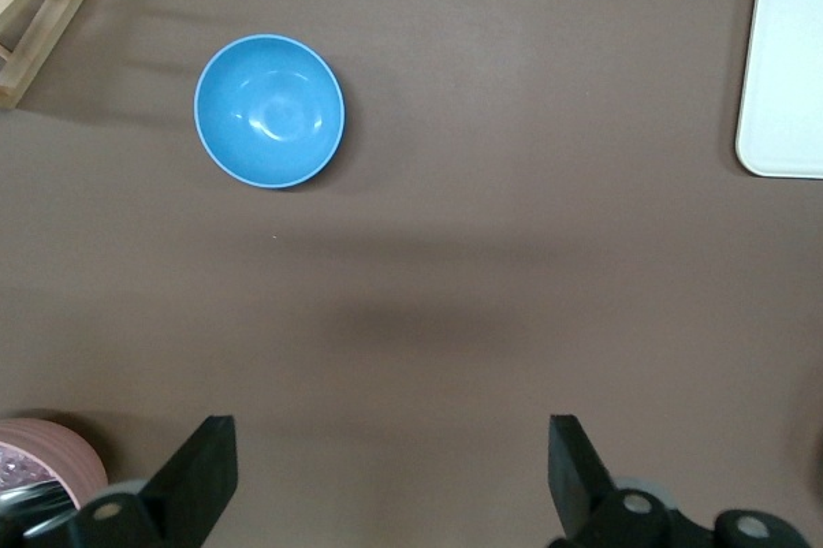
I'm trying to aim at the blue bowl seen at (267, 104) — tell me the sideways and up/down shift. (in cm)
left 14.5, up 14.9
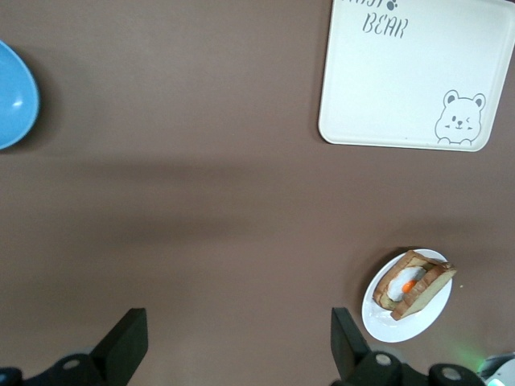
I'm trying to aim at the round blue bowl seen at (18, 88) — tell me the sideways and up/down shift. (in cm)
left 28.2, up 17.4
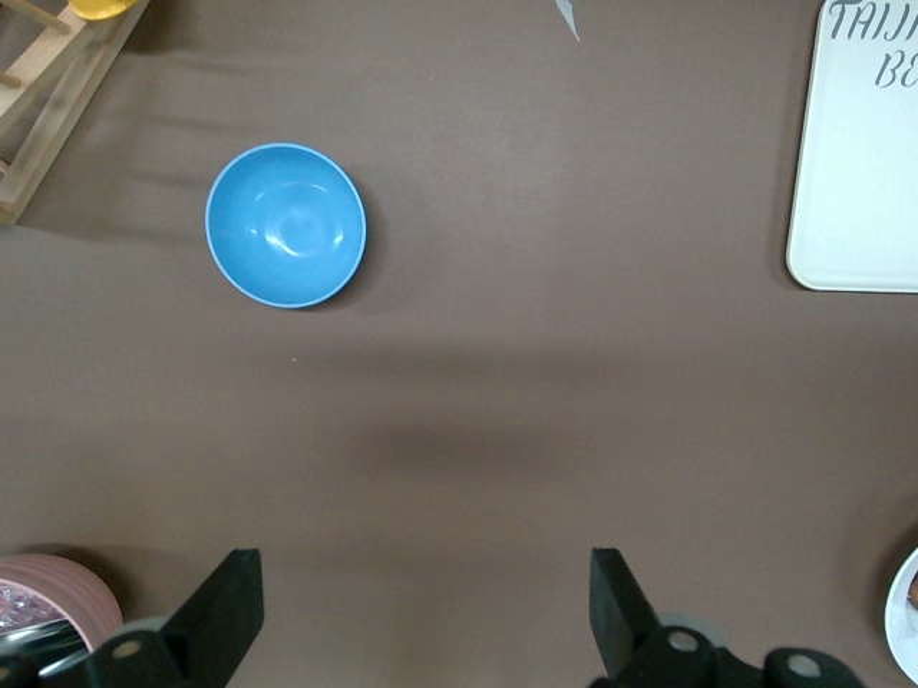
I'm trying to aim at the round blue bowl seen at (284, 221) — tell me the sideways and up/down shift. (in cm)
left 15.2, up 14.9
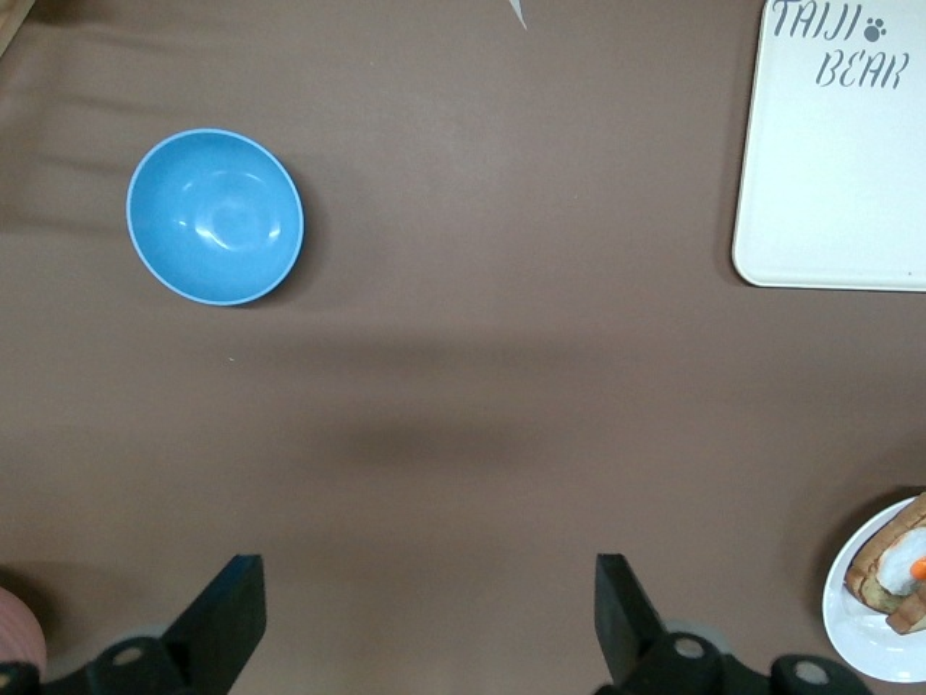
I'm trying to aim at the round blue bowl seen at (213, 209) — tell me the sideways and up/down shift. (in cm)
left 20.5, up 15.7
